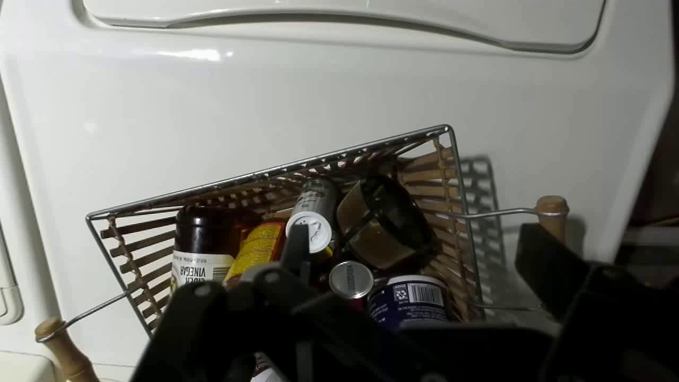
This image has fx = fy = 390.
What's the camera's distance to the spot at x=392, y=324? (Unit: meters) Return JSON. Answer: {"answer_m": 0.365}
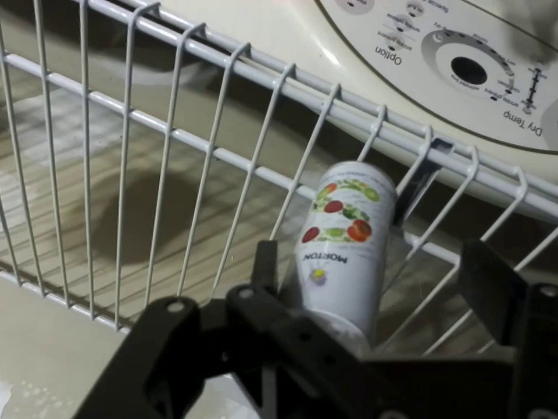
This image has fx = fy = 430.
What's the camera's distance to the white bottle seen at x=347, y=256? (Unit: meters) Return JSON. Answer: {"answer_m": 0.167}
